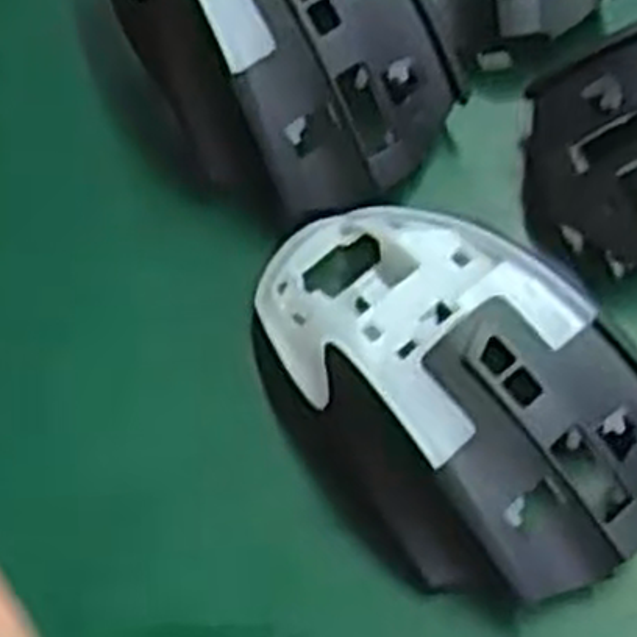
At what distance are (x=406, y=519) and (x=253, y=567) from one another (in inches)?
1.59

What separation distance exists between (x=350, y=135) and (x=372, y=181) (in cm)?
1.4

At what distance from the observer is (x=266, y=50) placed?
1.005 feet

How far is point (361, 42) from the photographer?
0.310 meters

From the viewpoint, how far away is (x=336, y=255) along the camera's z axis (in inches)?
12.48

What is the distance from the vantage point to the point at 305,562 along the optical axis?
0.946ft

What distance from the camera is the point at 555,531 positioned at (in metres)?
0.269

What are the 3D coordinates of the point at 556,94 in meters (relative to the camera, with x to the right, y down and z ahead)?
(0.064, -0.059, 0.323)

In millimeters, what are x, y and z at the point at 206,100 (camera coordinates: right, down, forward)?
(-29, -56, 318)

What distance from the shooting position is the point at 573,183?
31.1 centimetres

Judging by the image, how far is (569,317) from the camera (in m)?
0.277

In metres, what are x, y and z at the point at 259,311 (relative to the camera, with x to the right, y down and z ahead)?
(-0.015, -0.002, 0.311)

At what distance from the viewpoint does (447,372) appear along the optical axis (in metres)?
0.270

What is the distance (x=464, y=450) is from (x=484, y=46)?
5.07 inches

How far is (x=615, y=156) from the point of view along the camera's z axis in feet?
0.992
